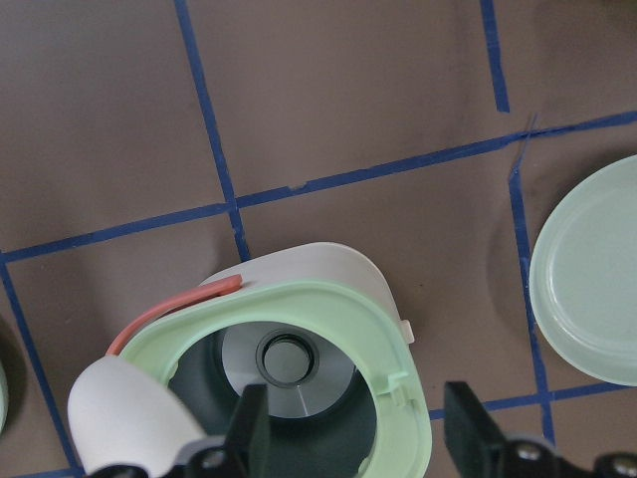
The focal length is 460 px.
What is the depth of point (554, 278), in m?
0.392
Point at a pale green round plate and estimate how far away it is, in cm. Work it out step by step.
Pixel: (582, 281)
Opposite edges: (583, 182), (583, 370)
Size in pixels = 370 − 182 = 188 px
Actual size ≈ 16.3 cm
Distance = focal length × actual size ÷ size in pixels = 460 × 16.3 ÷ 188 = 39.9 cm
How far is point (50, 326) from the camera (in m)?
0.456
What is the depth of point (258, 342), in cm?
37.3
